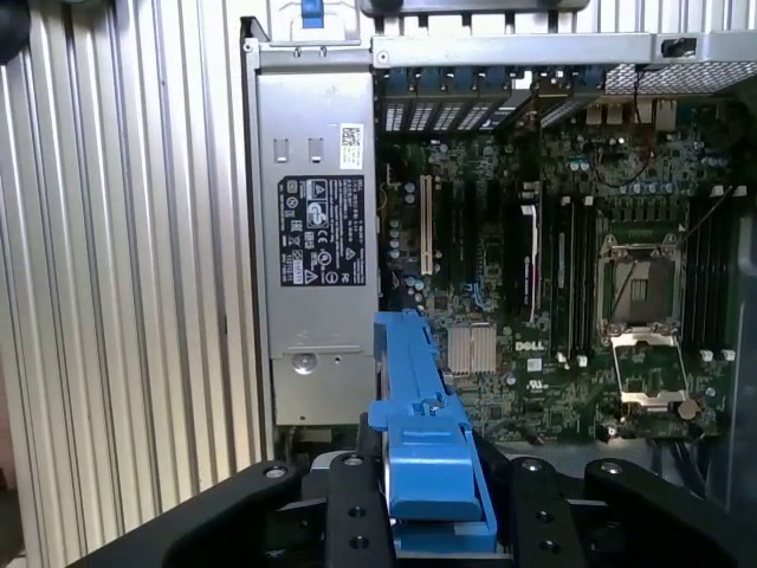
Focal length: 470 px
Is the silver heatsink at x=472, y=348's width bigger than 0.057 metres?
no
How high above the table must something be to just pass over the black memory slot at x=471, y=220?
0.025 metres
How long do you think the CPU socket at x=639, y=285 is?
0.149 metres
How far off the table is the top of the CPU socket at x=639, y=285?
0.044 metres
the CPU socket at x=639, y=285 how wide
0.078 metres
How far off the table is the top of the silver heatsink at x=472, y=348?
0.028 metres
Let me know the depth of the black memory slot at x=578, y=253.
0.423 metres
